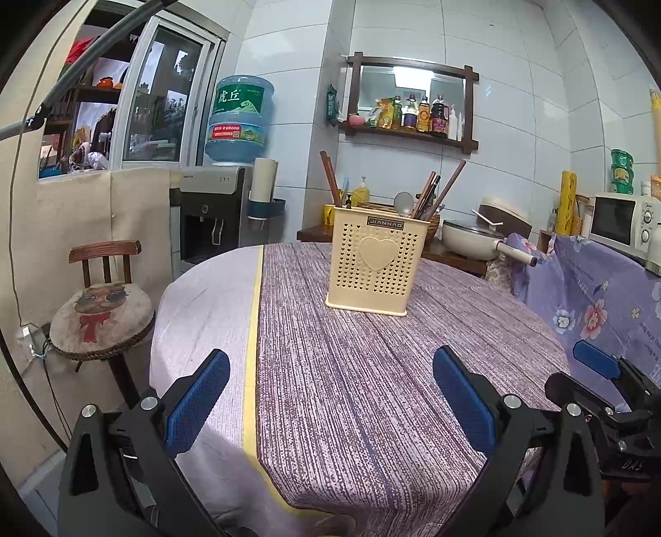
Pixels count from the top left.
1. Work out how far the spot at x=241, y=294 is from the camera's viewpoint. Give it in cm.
About 40.2 centimeters
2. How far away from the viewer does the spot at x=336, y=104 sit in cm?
About 101.9 centimeters
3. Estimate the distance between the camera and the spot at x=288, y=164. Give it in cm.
About 103.3 centimeters
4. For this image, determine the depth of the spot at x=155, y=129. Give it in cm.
About 74.8 centimeters
